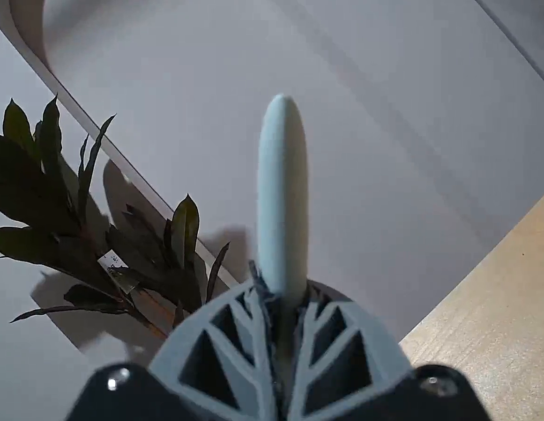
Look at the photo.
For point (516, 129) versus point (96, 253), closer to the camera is point (96, 253).
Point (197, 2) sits 1.6 m from the camera.
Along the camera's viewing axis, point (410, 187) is 1.7 m out.
